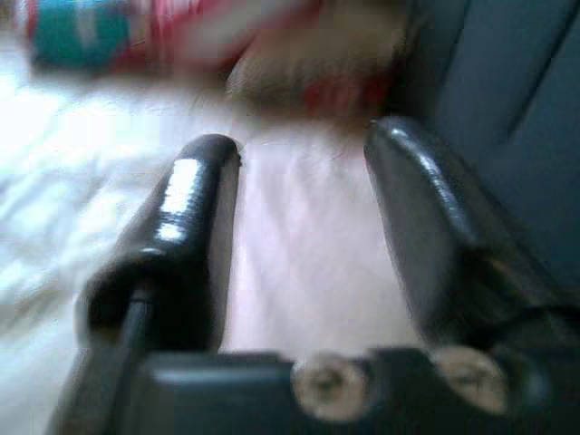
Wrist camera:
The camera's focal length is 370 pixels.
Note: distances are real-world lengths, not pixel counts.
Query: What's the straight distance from pixel (440,159) over to pixel (73,84)? Use a full sentence.
Result: A string stretched from pixel (440,159) to pixel (73,84) would measure 95.2cm.
Query: Give an estimate of the distance between pixel (389,402) and pixel (198,162). Use a full sentence.
Result: The straight-line distance between pixel (389,402) and pixel (198,162) is 5.4cm.
Query: I want to know how far pixel (565,353) is from pixel (278,277). Use a full sentence.
Result: The actual distance between pixel (565,353) and pixel (278,277) is close to 27.5cm.
Query: What depth would a depth sensor at the camera report for pixel (278,277)? Use a full sentence.
Result: Looking through the camera, pixel (278,277) is about 32.5cm away.
